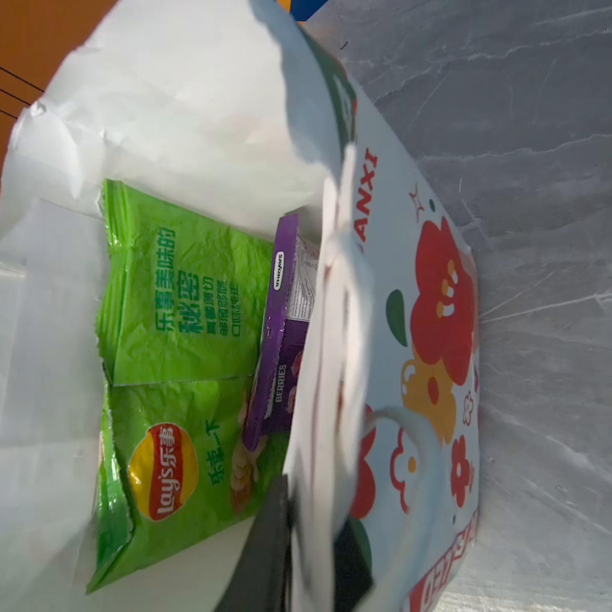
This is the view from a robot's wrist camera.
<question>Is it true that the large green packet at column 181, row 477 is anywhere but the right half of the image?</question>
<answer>Yes</answer>
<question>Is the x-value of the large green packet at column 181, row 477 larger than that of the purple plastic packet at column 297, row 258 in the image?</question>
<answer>No</answer>
